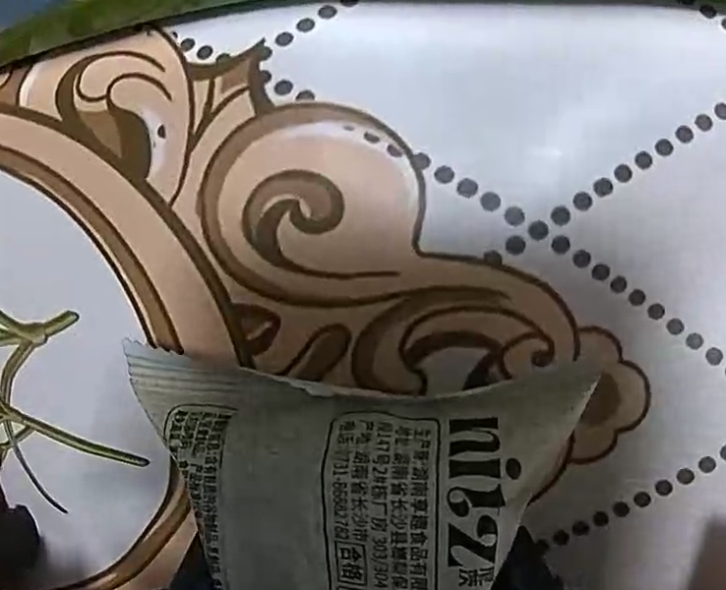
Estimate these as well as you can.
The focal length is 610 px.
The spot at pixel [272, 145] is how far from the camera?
Somewhere near 11.7 cm.
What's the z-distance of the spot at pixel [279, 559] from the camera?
8.9 cm from the camera.
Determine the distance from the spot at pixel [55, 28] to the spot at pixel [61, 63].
Best guess: 1.6 cm.
